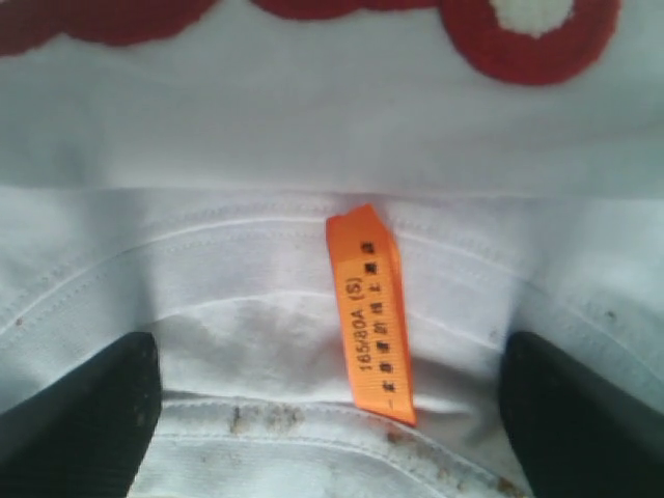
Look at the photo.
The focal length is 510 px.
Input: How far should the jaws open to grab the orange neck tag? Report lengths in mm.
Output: 14
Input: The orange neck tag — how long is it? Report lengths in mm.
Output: 49
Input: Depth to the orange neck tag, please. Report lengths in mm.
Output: 106
